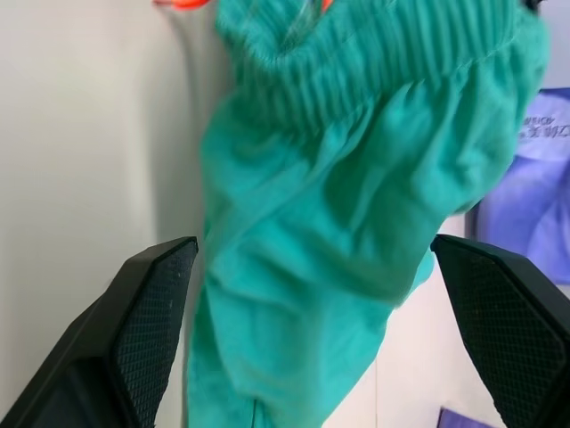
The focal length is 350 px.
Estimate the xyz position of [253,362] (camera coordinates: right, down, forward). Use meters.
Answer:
(-0.012, 0.059, 0.141)

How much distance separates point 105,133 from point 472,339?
0.439ft

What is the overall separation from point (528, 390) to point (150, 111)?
5.66 inches

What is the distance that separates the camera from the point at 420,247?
0.328 ft

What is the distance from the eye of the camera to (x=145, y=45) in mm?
139

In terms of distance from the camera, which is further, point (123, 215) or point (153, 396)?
point (123, 215)

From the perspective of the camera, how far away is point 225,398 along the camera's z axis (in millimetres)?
166

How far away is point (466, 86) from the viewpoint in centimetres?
9.0

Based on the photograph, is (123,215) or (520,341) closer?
(520,341)

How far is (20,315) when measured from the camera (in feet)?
0.366

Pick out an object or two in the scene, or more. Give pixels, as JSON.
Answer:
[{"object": "cloth", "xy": [355, 179]}]

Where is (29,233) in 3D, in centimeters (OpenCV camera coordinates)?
(-8.1, 0.6, 11.2)

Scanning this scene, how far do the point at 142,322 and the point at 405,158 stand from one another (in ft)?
0.245

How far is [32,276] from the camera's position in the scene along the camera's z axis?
4.47 inches

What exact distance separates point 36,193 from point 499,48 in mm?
140

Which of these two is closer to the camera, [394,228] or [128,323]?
[128,323]

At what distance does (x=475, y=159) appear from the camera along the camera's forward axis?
0.311ft

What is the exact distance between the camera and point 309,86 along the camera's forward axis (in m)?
0.096
